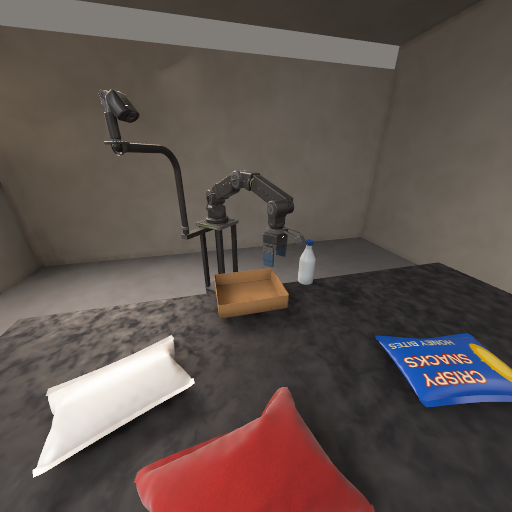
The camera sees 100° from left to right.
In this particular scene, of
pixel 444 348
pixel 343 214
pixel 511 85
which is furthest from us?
pixel 343 214

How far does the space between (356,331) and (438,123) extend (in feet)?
9.609

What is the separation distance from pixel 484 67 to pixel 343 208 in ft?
6.174

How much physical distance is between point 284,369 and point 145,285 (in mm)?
2150

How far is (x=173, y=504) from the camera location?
29.6 cm

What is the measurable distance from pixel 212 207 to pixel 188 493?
1108 mm

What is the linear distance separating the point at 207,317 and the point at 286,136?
8.996ft

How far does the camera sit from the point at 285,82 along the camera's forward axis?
2.523 meters

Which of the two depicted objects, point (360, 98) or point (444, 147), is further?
point (360, 98)

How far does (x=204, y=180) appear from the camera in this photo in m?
2.746

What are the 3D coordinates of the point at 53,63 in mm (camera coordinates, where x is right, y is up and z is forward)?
(-1918, 1823, 2014)

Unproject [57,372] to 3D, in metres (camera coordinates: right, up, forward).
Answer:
(-0.525, -0.308, 0.562)

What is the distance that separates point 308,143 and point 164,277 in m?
2.532

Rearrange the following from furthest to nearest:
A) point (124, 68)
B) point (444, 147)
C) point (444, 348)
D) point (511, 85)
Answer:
point (444, 147) → point (124, 68) → point (511, 85) → point (444, 348)

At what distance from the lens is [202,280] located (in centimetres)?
239.9

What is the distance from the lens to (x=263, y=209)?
3095 mm

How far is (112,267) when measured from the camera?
2.681m

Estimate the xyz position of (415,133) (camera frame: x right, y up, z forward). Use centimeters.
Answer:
(196.2, 150.7, 261.6)

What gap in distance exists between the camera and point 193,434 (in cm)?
43.7

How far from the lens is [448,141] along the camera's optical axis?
2.282 m

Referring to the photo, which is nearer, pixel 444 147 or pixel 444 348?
pixel 444 348

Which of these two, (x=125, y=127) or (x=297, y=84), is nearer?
(x=125, y=127)

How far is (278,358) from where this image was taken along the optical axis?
0.602 metres
